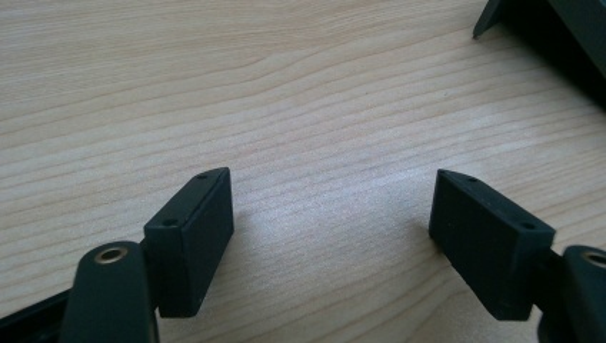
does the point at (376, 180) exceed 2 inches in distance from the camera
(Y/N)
Y
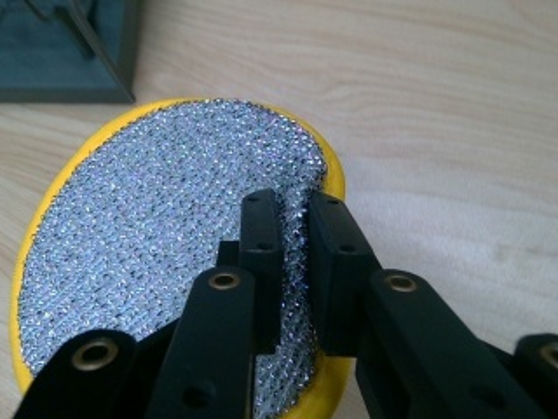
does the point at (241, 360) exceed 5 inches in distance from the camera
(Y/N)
N
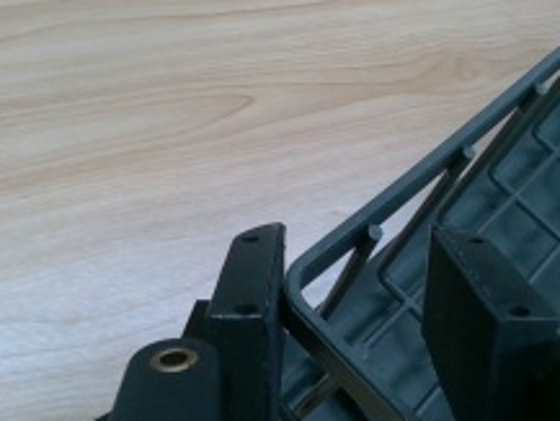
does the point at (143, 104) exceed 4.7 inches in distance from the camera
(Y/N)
Y
